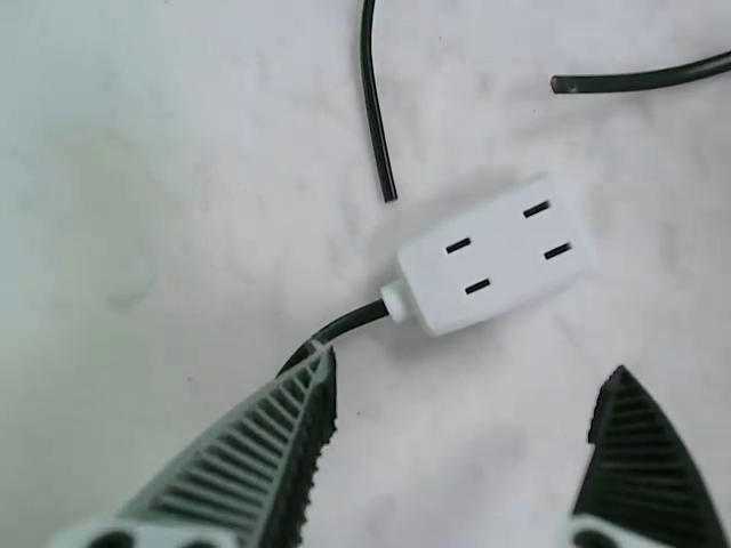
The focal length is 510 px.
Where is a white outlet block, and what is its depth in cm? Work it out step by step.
Pixel: (493, 259)
Endpoints: (385, 306), (580, 218)
Apparent size = √((580 - 385)² + (306 - 218)²) = 214 px
Physical size ≈ 5.6 cm
Depth = focal length × physical size / apparent size = 510 × 5.6 / 214 = 13.3 cm
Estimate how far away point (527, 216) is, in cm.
13.2
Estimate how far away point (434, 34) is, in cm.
15.5
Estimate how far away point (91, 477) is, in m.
0.17
